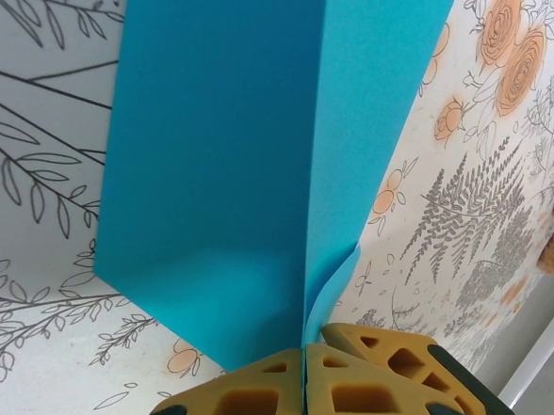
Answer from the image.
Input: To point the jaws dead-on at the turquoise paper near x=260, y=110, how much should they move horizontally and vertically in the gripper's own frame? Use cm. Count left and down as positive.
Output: (+1.0, -6.0)
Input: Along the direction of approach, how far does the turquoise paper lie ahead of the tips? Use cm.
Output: 1.5
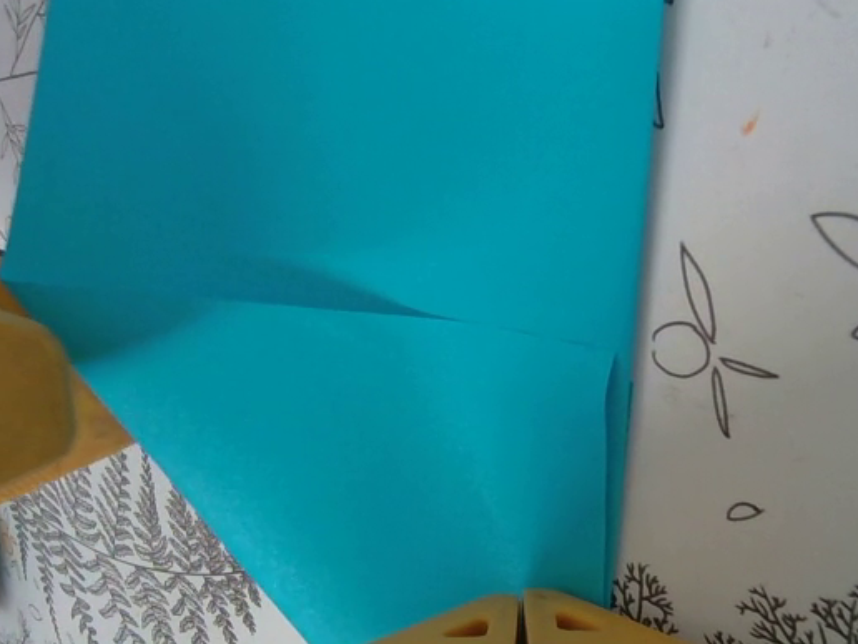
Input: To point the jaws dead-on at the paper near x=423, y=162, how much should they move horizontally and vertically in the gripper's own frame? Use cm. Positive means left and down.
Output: (+1.3, -6.0)
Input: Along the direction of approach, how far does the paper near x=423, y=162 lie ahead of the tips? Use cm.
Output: 2.2
